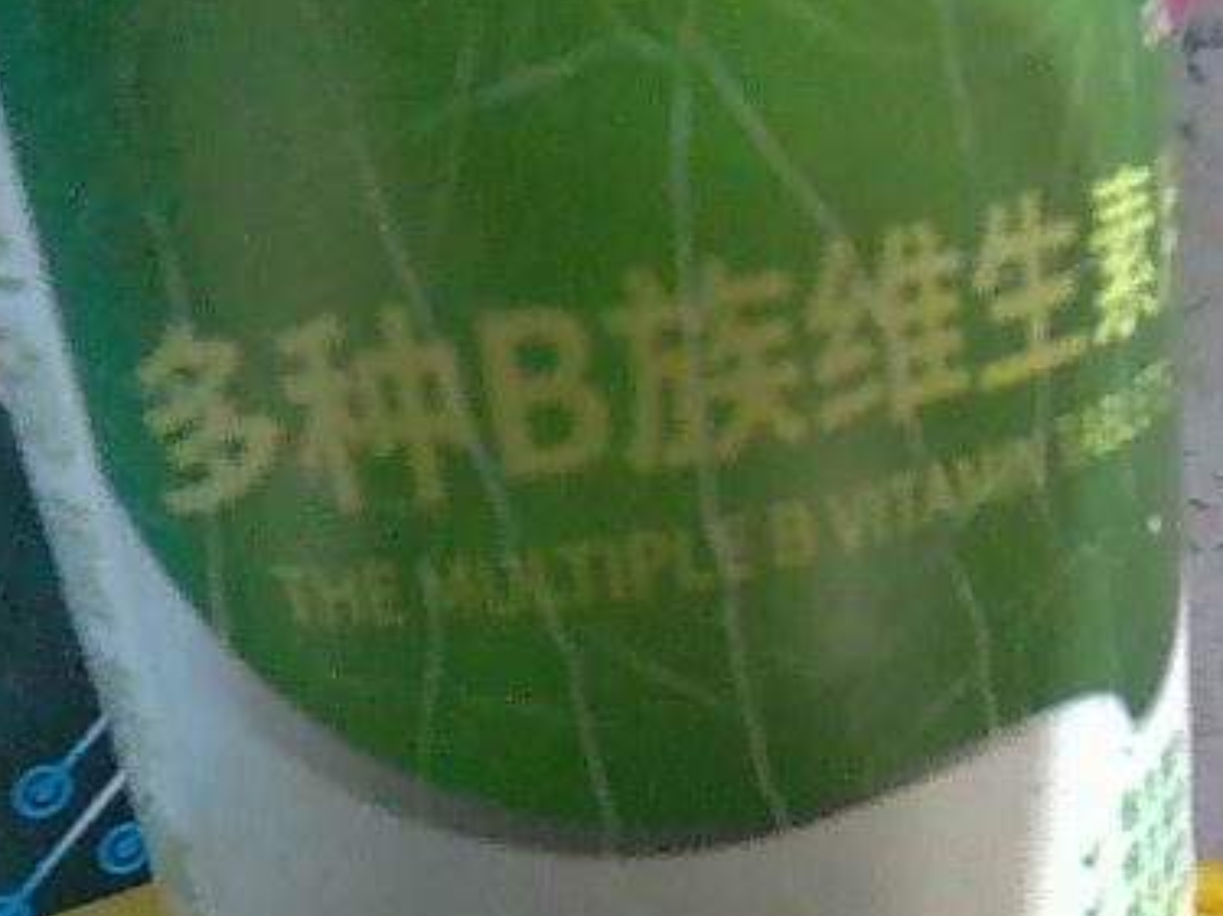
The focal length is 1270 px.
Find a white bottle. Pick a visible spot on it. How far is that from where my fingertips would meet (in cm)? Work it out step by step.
Where the fingertips would meet: pixel (731, 907), depth ≈ 9.3 cm
White bottle: pixel (650, 477), depth ≈ 4.2 cm
Ahead = object depth − fingertip depth = 4.2 − 9.3 = -5.1 cm
Right of the fingertips ≈ -0.3 cm
Down from the fingertips ≈ -3.3 cm
Straight-line distance = √(ahead² + right² + down²) = √((-5.1)² + (-0.3)² + (-3.3)²) = 6.1 cm
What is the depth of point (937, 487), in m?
0.044
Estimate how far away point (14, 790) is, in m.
0.413
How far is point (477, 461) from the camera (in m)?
0.041
